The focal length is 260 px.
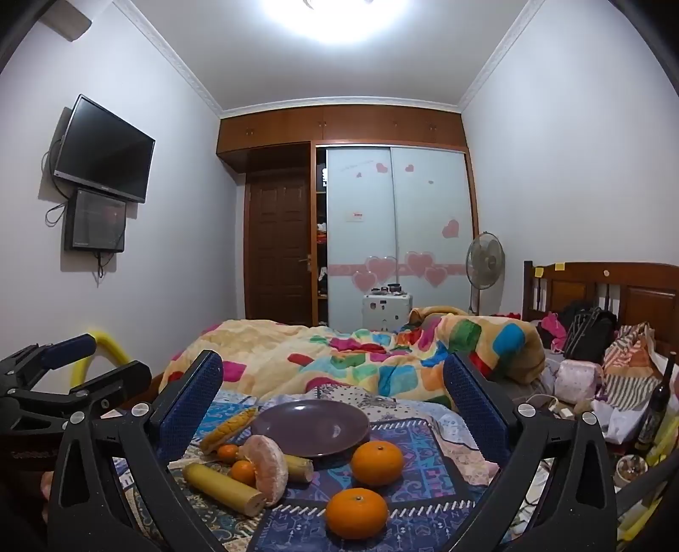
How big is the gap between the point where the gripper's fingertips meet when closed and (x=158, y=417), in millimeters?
89

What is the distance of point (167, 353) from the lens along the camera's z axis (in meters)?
1.564

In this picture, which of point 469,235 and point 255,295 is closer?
point 469,235

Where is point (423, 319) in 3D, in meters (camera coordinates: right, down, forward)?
(0.447, 0.186, 1.226)

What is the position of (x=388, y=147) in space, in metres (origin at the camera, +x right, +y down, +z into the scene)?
(0.525, -1.253, 2.193)

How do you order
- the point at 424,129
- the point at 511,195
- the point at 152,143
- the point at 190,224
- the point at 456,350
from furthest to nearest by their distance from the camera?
the point at 424,129, the point at 190,224, the point at 511,195, the point at 152,143, the point at 456,350

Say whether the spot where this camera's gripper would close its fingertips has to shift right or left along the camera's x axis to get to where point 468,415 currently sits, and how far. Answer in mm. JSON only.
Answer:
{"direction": "right", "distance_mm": 53}

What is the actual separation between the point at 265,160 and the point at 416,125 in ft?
5.287

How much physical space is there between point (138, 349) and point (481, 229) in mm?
2840

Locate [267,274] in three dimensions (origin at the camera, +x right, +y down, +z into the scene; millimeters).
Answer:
(-726, -78, 2898)

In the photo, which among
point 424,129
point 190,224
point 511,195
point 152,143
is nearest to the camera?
point 152,143

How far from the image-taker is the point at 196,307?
2.035 m

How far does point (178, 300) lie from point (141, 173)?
3.255 feet

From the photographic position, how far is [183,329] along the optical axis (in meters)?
1.807

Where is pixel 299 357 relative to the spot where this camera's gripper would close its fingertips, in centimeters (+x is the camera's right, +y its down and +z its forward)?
(-10.8, 21.6, 71.8)

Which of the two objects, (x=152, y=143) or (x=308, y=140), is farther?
(x=308, y=140)

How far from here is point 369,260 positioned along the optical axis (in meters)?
2.252

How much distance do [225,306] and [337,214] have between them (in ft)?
4.892

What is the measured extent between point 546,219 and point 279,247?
2552 millimetres

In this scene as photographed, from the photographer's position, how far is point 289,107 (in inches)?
85.88

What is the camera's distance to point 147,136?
3.767 feet

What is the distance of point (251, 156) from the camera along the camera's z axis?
2.422m

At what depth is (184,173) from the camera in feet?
5.791

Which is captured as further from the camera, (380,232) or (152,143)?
(380,232)

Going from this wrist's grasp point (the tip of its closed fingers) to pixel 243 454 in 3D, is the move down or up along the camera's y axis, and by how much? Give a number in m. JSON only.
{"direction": "down", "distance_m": 0.187}

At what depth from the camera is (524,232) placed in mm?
1430

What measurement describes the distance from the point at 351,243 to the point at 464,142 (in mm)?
1571
